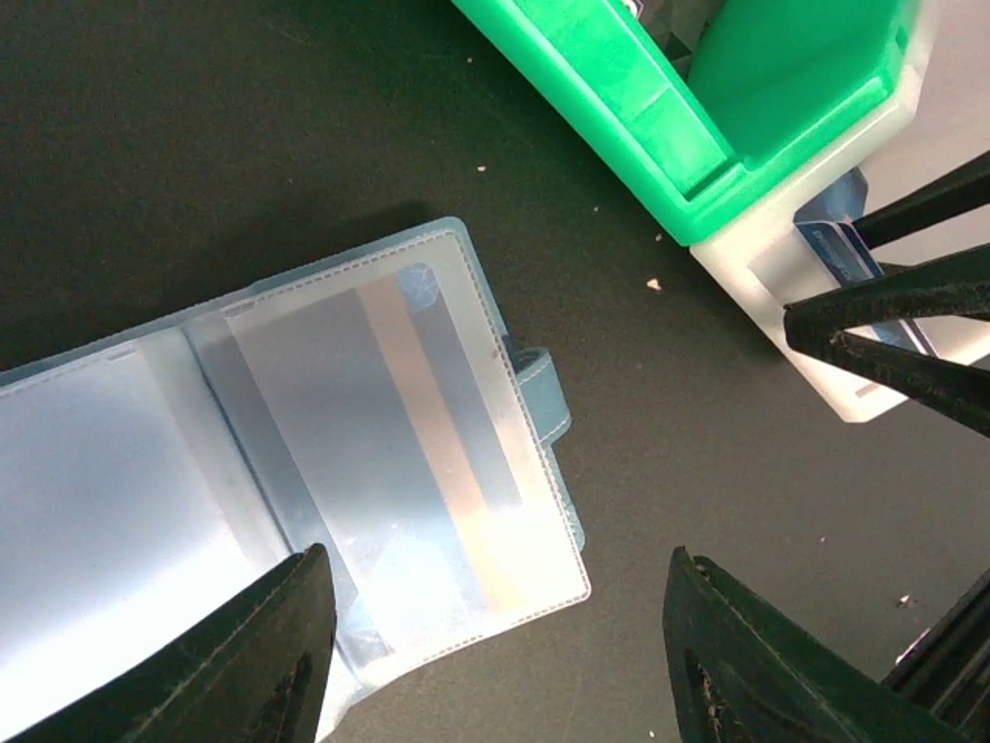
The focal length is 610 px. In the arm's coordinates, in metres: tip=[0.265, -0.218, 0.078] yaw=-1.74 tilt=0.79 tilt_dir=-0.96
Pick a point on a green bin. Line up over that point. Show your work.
Green bin: pixel (619, 79)
Going straight down, the gripper lands at: (371, 536)
Gap right in the picture ≈ 0.055 m
Gap up in the picture ≈ 0.114 m
Picture right, in the arm's axes = (cos(yaw), sin(yaw)) = (cos(-1.74), sin(-1.74)) = (-0.168, -0.986)
Picture up, in the arm's axes = (-sin(yaw), cos(yaw)) = (0.986, -0.168)
Move = gap right * picture right + gap up * picture up = 0.055 * (-0.168, -0.986) + 0.114 * (0.986, -0.168) = (0.103, -0.073) m
New position = tip + move = (0.265, -0.218) + (0.103, -0.073) = (0.368, -0.291) m
Distance to move = sqrt(0.103^2 + (-0.073)^2) = 0.126 m
Lined up before moving (within 0.02 m)? 0.126 >= 0.02, so no
